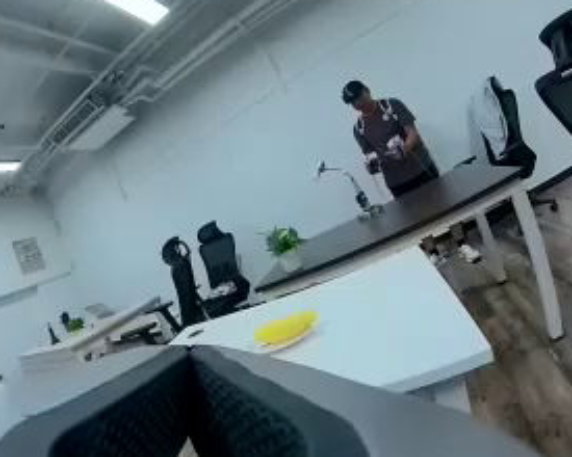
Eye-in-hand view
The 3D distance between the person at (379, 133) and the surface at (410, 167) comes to thirty-four centimetres.
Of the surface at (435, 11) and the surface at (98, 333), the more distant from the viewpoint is the surface at (435, 11).
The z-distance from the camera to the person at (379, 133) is two hundred forty-three centimetres.
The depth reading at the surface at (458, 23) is two hundred fifty-nine centimetres.
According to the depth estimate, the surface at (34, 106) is two hundred eighty-eight centimetres from the camera.
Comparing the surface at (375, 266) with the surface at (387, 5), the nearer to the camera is the surface at (375, 266).
